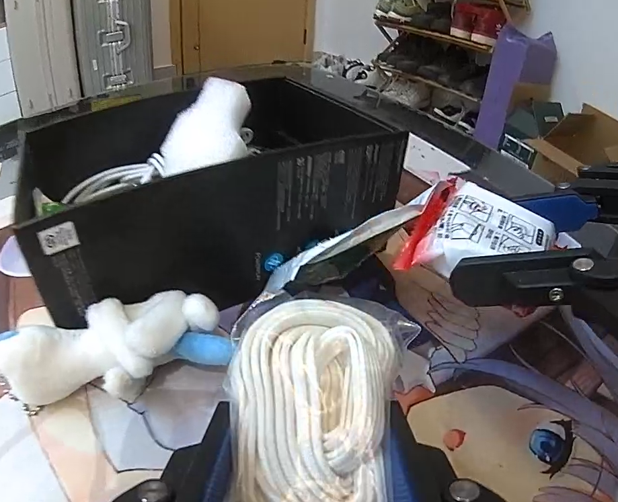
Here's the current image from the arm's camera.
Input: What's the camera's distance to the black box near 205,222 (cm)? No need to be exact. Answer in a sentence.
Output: The scene depth at the black box near 205,222 is 16 centimeters.
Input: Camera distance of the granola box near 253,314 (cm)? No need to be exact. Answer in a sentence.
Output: I can't find the granola box in this picture.
